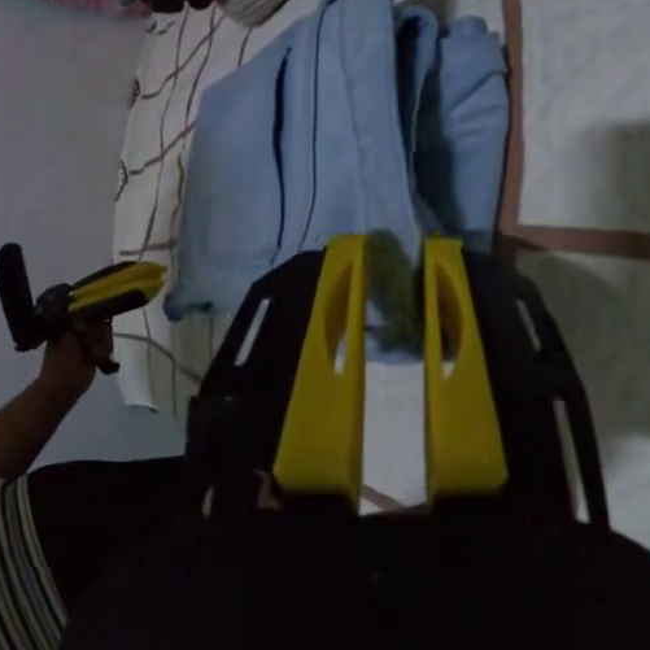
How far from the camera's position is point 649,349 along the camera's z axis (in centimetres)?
14.2

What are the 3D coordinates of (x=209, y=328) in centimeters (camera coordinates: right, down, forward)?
(-18.0, 0.8, 56.2)

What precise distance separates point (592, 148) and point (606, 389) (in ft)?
0.459

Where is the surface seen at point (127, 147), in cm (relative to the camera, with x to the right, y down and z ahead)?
(-62.9, -51.5, 97.4)

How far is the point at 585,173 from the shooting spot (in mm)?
158

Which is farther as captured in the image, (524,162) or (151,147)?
(151,147)

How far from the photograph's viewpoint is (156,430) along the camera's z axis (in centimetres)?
122.3

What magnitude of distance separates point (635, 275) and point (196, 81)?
0.833m

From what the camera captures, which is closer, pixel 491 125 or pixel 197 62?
pixel 491 125

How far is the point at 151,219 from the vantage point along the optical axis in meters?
0.816

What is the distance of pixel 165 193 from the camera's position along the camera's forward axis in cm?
74.6

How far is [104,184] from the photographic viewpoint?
986 millimetres

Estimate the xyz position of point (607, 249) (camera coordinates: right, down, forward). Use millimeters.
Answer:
(151, -39, 155)

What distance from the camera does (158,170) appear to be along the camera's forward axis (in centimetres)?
79.6

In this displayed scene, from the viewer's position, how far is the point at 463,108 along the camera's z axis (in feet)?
0.639

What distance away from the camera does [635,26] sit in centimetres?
11.3

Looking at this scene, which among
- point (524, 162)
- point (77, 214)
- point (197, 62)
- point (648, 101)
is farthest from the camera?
point (77, 214)

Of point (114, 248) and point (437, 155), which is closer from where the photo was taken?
point (437, 155)

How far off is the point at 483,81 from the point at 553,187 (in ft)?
0.273

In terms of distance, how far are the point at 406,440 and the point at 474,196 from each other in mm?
197

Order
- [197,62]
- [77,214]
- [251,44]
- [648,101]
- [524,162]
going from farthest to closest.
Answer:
[77,214] > [197,62] > [251,44] > [524,162] > [648,101]

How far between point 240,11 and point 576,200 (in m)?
0.540

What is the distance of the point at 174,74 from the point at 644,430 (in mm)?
1119
